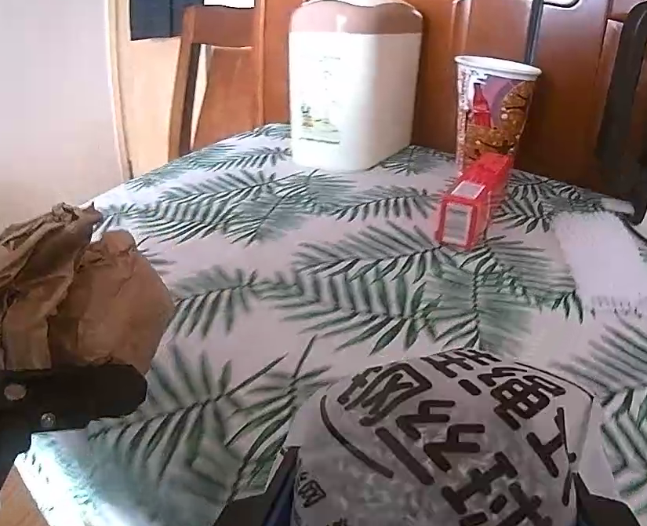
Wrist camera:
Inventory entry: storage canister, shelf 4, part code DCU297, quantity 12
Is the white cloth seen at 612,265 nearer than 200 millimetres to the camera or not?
no
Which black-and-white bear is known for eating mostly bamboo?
The giant panda
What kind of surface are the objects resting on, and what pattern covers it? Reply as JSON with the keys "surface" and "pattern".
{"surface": "table", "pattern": "green leaves"}
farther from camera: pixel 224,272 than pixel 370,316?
yes
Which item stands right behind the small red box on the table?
A patterned paper cup
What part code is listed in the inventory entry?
DCU297
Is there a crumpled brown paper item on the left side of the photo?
Yes, there is
